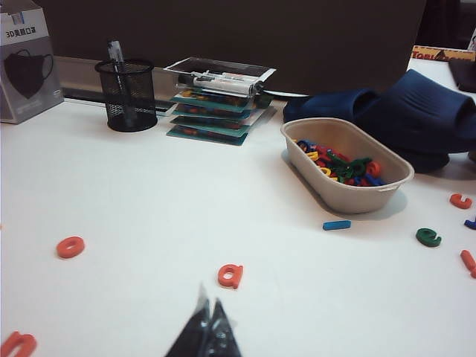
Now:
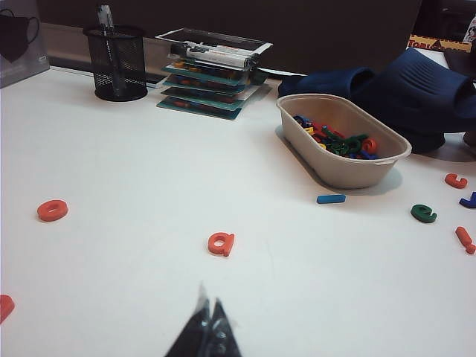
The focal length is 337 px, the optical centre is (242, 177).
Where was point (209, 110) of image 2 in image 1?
[216, 137]
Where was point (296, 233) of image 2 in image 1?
[302, 262]
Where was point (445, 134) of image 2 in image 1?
[450, 154]
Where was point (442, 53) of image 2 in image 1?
[446, 64]
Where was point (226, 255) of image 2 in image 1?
[235, 287]
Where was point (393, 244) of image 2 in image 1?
[399, 270]
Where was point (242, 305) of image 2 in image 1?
[251, 338]
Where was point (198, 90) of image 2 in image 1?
[205, 118]
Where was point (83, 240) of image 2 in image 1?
[100, 276]
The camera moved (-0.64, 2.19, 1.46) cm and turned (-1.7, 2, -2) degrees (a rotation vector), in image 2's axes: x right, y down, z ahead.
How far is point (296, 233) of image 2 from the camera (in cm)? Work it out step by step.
Same point in image 1: (302, 262)
Lens distortion: small
Without the rotation = (302, 262) rotated by (1.7, -2, 2) degrees = (287, 253)
Shift in y = 253 - 233 = 20 px
Pixels from centre = 253 - 177 = 76 px
Depth = (focal length × move down - pixels from centre × move ahead) / shift = (337 × 2.19 - 76 × 1.46) / 20 = (738.03 - 110.96) / 20 = 627.07 / 20 = 31.4 cm
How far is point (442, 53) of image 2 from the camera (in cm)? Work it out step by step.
Same point in image 1: (446, 64)
Lens distortion: small
Without the rotation = (446, 64) rotated by (1.7, -2, 2) degrees = (436, 62)
Shift in y = 62 - 53 = 9 px, too small to triangulate
Depth by eye ≈ 102.4 cm
